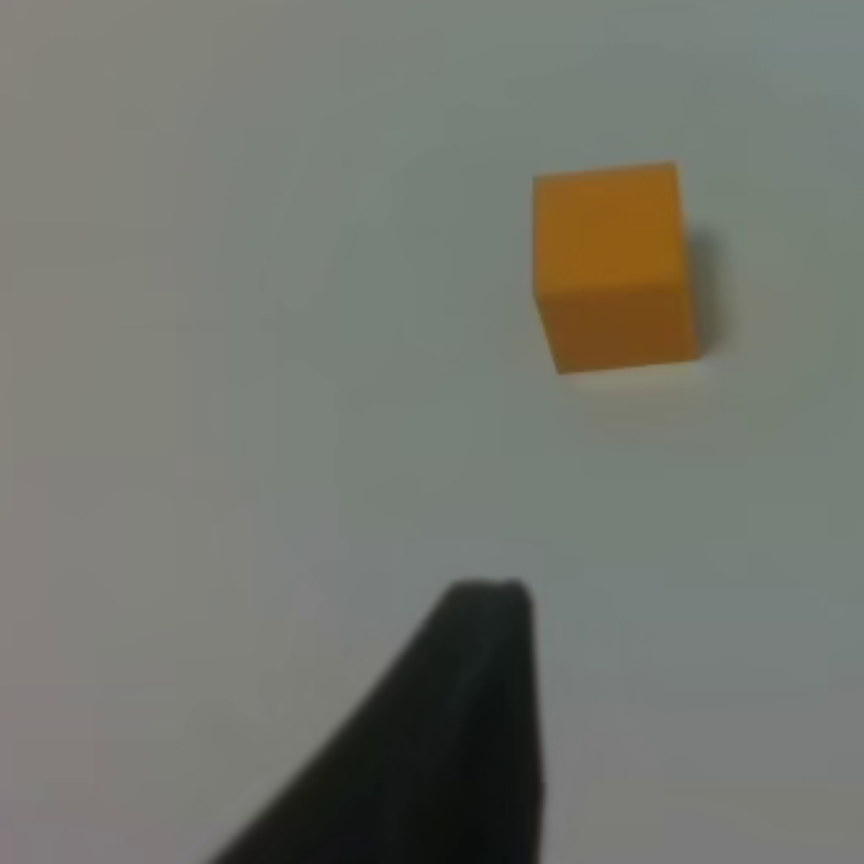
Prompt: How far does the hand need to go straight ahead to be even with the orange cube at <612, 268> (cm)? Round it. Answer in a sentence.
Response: The forward distance from the fingertips along the gripper's pointing direction to the orange cube at <612, 268> is 26 centimeters.

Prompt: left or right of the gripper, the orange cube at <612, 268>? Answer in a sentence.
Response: The orange cube at <612, 268> is positioned to the gripper's left.

